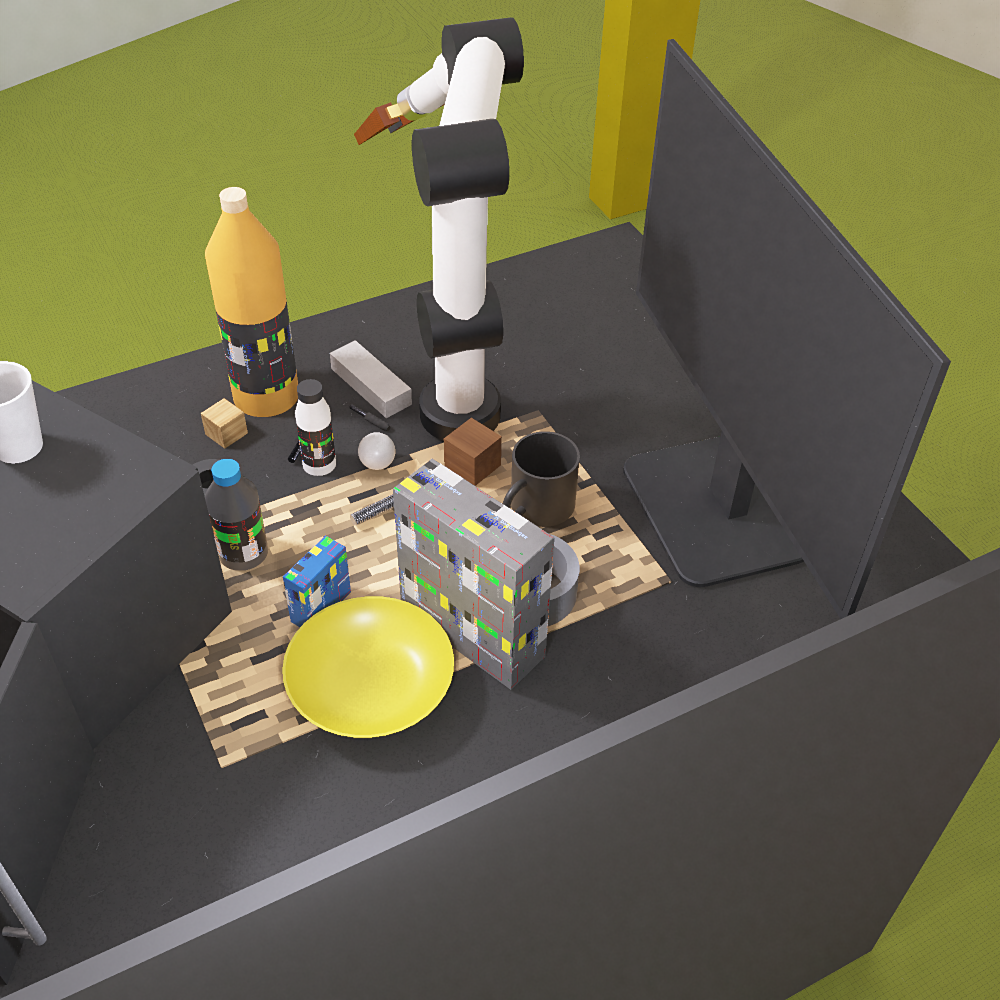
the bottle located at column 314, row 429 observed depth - 1.5 meters.
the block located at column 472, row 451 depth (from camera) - 1.5 meters.
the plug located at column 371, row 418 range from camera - 1.6 meters.
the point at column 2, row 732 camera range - 1.0 meters.
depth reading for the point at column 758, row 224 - 1.2 meters.
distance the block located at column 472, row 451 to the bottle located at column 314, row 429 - 0.2 meters.
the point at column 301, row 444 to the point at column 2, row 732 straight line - 0.6 meters.
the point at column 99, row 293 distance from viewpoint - 3.2 meters.
